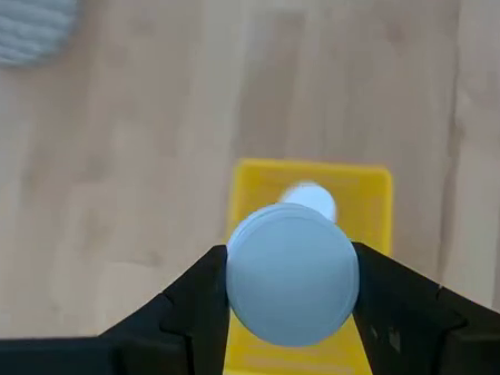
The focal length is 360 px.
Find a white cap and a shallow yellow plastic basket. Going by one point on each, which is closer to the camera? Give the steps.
White cap: pixel (291, 266), depth ~ 9.1 cm
Shallow yellow plastic basket: pixel (329, 363), depth ~ 26.0 cm
Compare the depths: 9.1 < 26.0
Answer: white cap
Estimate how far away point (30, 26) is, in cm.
29.8
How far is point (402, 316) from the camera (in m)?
0.071
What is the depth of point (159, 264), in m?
0.312
